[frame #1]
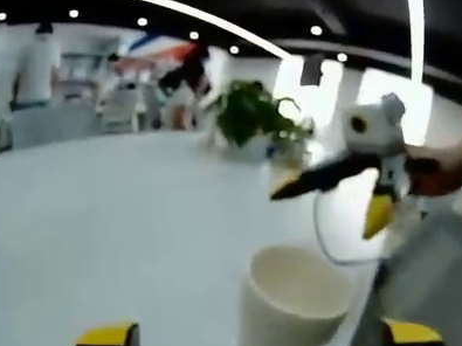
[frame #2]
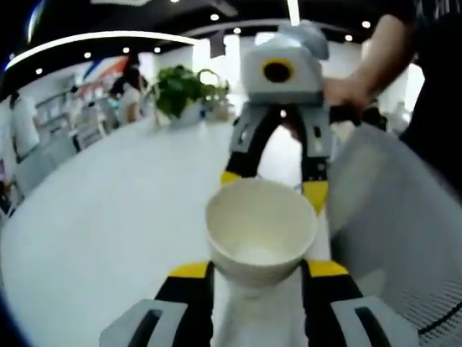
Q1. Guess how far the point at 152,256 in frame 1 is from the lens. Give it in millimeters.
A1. about 309 mm

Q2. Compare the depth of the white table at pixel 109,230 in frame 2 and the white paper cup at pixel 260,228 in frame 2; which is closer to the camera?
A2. the white paper cup

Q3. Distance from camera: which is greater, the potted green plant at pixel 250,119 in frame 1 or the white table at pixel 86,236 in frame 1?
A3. the potted green plant

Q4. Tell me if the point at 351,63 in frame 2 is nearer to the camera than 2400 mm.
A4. nope

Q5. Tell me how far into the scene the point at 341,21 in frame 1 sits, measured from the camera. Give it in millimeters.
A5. about 3358 mm

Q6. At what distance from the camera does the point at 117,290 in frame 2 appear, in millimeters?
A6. about 169 mm

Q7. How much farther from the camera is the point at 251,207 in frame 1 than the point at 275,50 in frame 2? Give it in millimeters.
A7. 400 mm

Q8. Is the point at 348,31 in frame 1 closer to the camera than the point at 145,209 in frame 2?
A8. nope

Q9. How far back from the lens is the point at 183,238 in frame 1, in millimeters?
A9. about 366 mm

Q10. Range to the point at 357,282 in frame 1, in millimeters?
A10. about 309 mm

